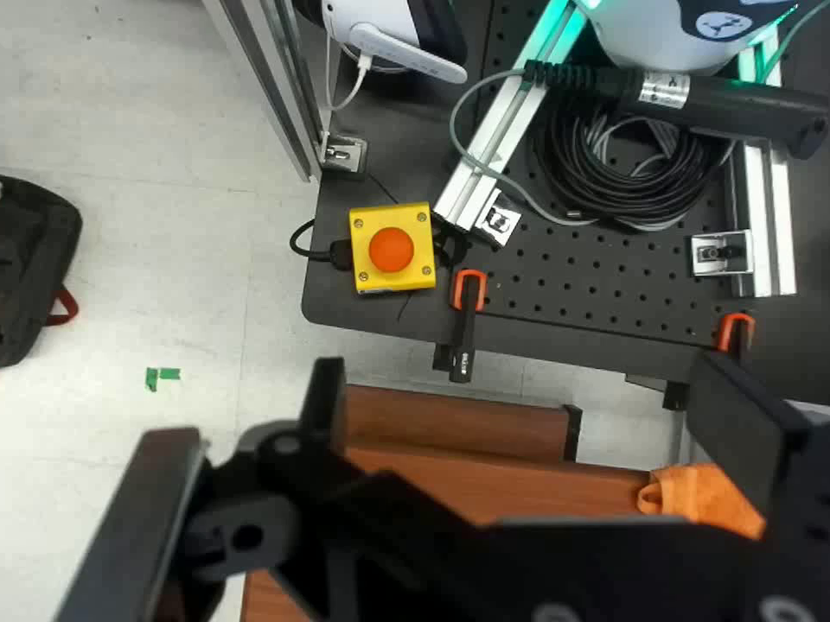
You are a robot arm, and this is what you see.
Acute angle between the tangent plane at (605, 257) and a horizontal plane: 2°
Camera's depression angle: 87°
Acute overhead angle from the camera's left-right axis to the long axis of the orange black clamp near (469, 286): 87°
